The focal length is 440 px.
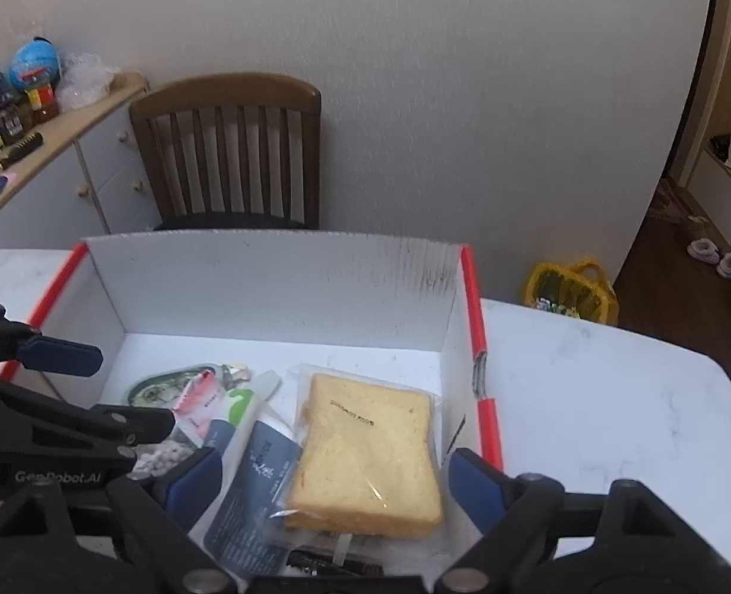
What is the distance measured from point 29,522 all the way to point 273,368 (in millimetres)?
279

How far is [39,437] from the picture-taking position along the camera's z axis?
11.0cm

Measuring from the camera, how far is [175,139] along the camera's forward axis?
37.64 inches

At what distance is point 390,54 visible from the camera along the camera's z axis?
0.858 m

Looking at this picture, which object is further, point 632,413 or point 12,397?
point 632,413

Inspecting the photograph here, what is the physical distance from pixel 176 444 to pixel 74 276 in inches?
5.96

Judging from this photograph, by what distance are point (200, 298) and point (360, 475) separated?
189mm

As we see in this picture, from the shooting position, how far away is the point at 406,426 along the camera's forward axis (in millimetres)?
258

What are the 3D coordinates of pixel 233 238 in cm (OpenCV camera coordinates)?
(-8.9, -4.1, 28.8)

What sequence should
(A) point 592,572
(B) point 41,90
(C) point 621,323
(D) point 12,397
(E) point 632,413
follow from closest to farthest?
(A) point 592,572, (D) point 12,397, (E) point 632,413, (B) point 41,90, (C) point 621,323

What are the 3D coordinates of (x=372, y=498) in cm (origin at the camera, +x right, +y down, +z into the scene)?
(0.5, 10.3, 21.0)

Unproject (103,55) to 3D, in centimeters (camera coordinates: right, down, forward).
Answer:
(-63.7, -63.7, 84.8)

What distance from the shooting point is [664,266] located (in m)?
1.765

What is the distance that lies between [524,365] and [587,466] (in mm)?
102

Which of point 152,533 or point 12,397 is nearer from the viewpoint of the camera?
point 152,533

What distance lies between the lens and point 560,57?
2.625 feet

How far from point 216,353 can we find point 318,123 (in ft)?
2.213

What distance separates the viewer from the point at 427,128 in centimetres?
97.5

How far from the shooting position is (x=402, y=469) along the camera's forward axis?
22.9cm

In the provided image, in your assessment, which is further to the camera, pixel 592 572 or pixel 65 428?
pixel 65 428

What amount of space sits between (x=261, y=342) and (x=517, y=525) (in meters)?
0.307

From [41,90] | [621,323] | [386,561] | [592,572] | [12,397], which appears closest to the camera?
[592,572]

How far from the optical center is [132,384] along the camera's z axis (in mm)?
316
